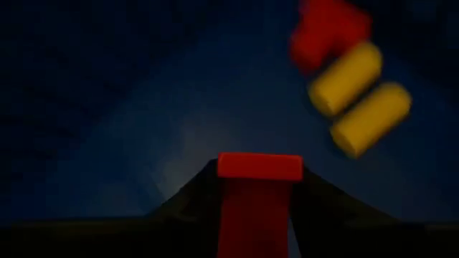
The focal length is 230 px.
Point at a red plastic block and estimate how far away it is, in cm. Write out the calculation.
Position in the image: (254, 165)
Edges: (218, 164), (302, 168)
Size in pixels = √((302 - 218)² + (168 - 164)²) = 84 px
True size ≈ 2.9 cm
Distance from the camera = focal length · true size / size in pixels = 230 · 2.9 / 84 = 7.9 cm
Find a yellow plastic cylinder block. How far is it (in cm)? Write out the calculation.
Position in the image: (351, 74)
Edges: (333, 63), (361, 93)
Size in pixels = √((361 - 333)² + (93 - 63)²) = 41 px
True size ≈ 3.6 cm
Distance from the camera = focal length · true size / size in pixels = 230 · 3.6 / 41 = 20.2 cm
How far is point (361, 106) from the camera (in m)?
0.20
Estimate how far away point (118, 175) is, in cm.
23.2
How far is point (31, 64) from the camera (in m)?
0.16
